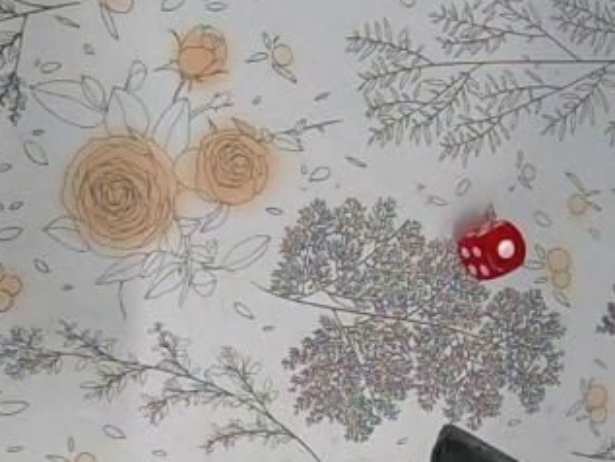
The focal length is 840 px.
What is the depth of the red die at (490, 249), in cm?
30.5
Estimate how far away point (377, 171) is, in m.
0.310
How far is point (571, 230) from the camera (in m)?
0.336
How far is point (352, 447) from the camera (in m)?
0.315
